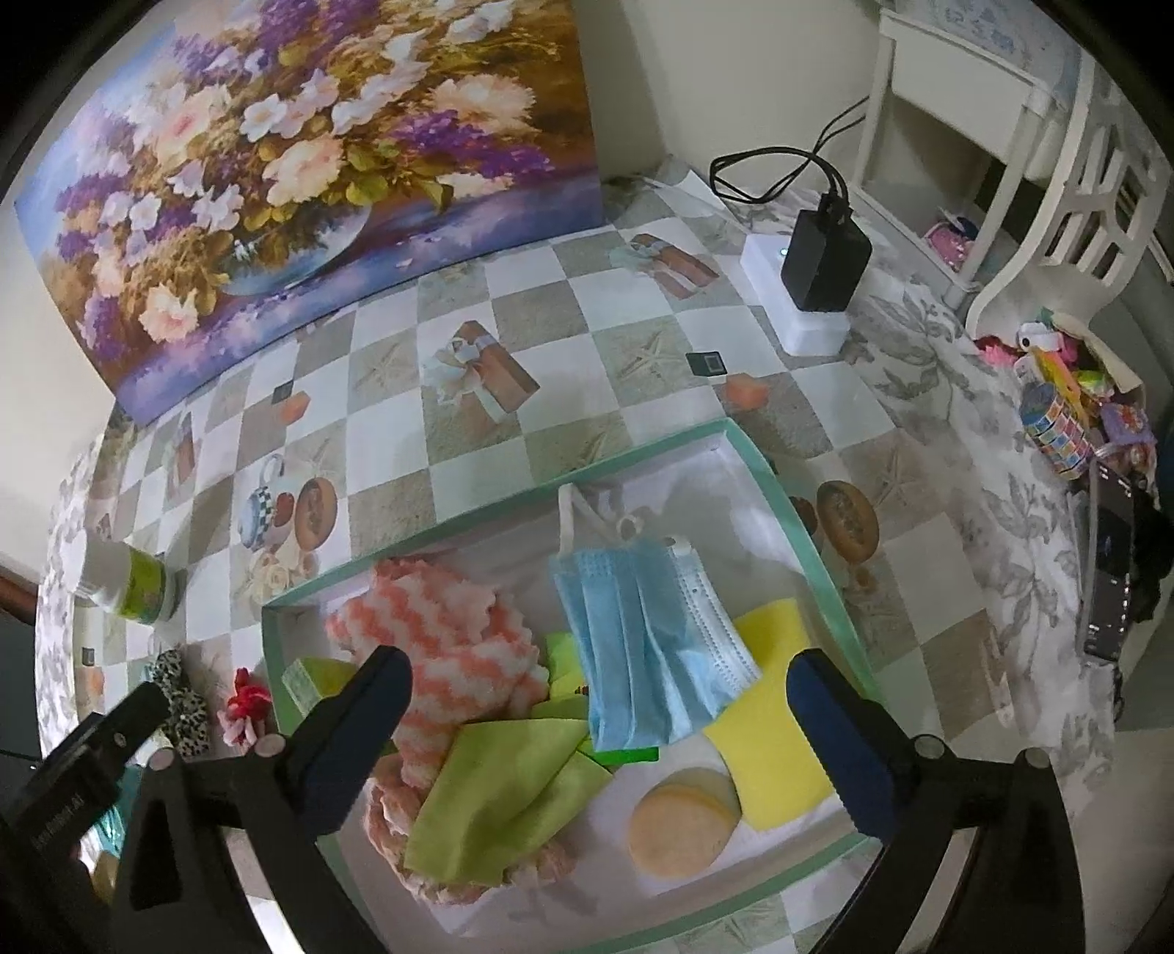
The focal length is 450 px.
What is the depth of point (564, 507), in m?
0.215
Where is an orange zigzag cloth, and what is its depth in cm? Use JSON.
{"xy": [448, 646], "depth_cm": 18.0}
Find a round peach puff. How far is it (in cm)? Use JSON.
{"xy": [683, 823], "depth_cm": 17.1}
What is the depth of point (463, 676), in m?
0.166
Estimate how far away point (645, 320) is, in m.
0.295
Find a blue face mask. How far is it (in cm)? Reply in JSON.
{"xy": [646, 646], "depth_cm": 16.9}
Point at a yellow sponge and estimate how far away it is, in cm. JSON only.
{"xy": [778, 742], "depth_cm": 16.7}
